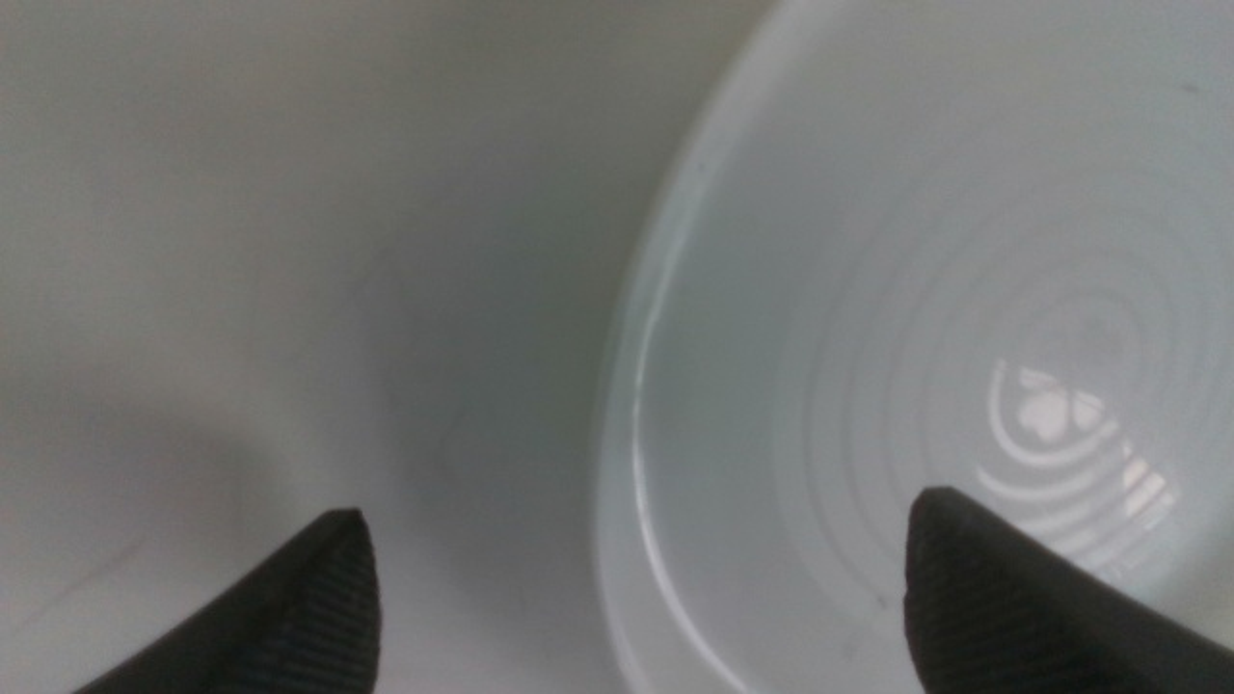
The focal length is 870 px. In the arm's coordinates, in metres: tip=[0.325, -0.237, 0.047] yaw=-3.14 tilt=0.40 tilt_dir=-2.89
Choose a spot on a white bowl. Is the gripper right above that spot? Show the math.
White bowl: pixel (926, 290)
Spot straight below the gripper: (595, 517)
Offset right in the image ≈ 0.059 m
Offset up in the image ≈ 0.031 m
Image right, in the arm's axes = (cos(yaw), sin(yaw)) = (cos(-3.14), sin(-3.14)) = (-1.000, -0.002)
Image up, in the arm's axes = (-sin(yaw), cos(yaw)) = (0.002, -1.000)
Move = offset right · image right + offset up · image up = 0.059 · (-1.000, -0.002) + 0.031 · (0.002, -1.000) = (-0.059, -0.031) m
New position = tip + move = (0.325, -0.237) + (-0.059, -0.031) = (0.266, -0.268) m
Length of the move = √((-0.059)² + (-0.031)²) = 0.067 m
Lined up (within 0.02 m)? 0.067 ≥ 0.02, so no
